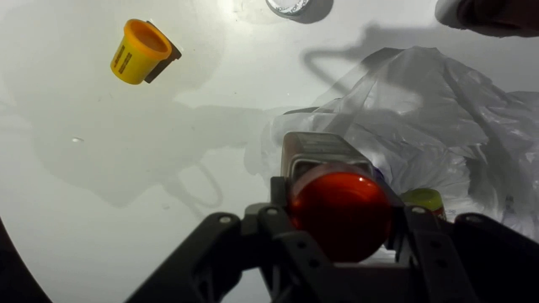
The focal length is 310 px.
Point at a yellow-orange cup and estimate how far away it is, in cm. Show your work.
Location: (145, 49)
Edge pixels: (113, 73), (157, 29)
Apparent size = sqrt((157 - 113)^2 + (73 - 29)^2) = 62 px
Physical size ≈ 6.8 cm
Depth = focal length * physical size / apparent size = 310 * 6.8 / 62 = 34.0 cm
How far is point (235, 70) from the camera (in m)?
0.360
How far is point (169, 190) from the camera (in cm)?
43.8
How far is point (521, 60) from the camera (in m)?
0.319
